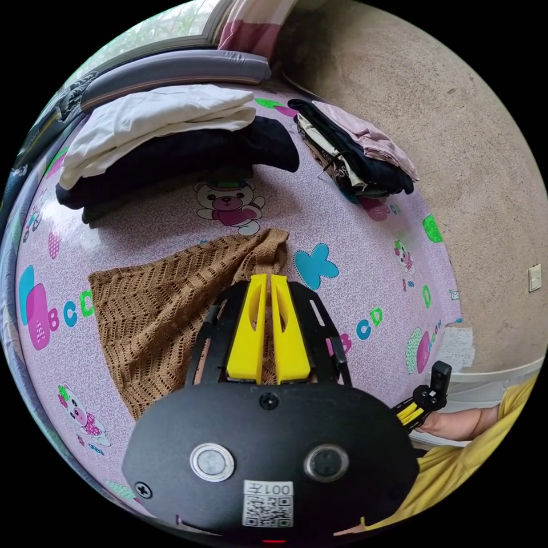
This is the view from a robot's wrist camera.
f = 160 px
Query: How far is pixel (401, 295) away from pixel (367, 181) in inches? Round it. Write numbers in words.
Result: thirteen inches
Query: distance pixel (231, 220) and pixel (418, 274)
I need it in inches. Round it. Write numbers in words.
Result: twenty-seven inches
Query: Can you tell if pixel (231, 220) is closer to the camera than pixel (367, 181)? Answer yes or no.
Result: yes
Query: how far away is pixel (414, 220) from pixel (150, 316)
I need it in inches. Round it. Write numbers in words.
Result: forty inches
